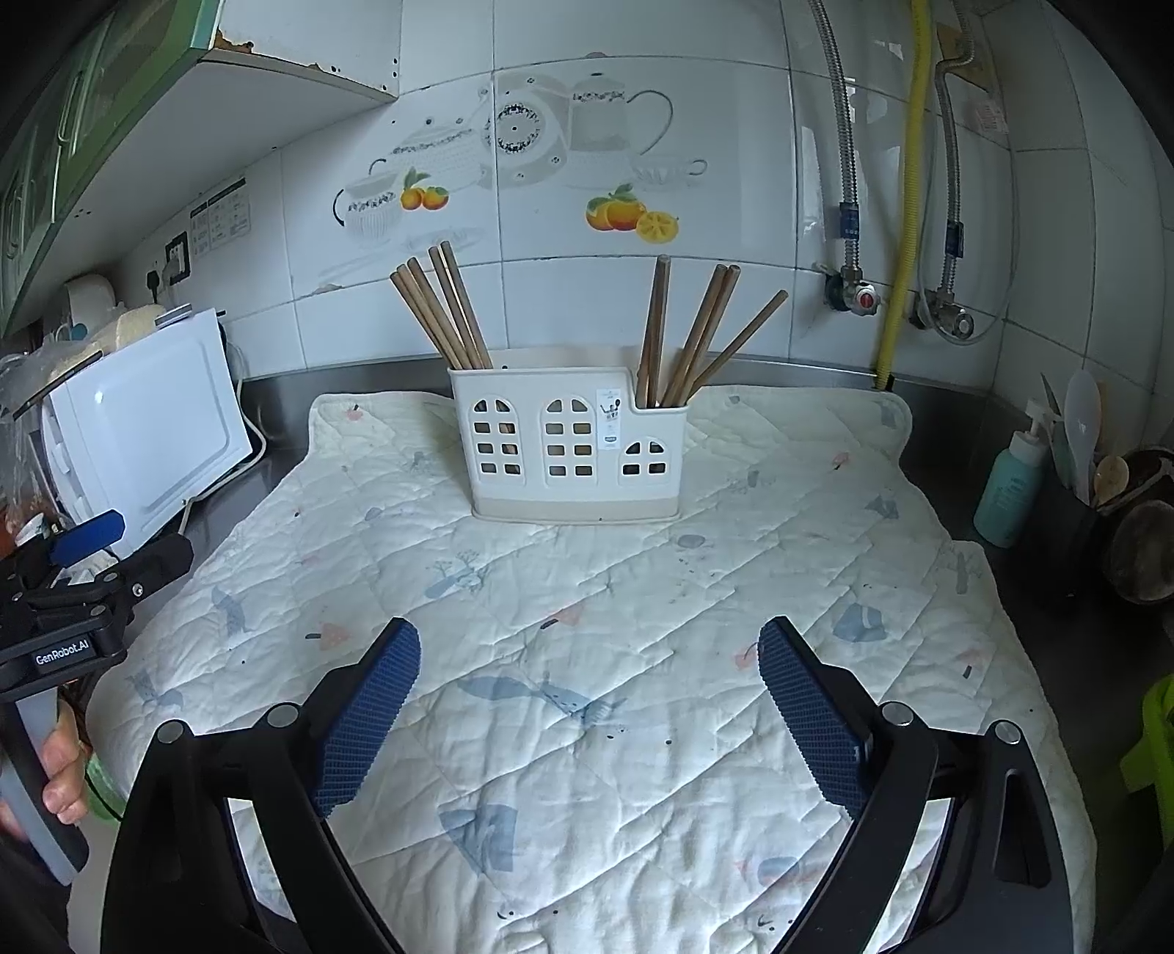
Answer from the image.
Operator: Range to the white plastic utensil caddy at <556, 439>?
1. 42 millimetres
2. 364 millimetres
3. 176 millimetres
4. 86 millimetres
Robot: 2
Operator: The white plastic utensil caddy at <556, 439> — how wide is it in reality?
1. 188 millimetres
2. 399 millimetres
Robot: 1
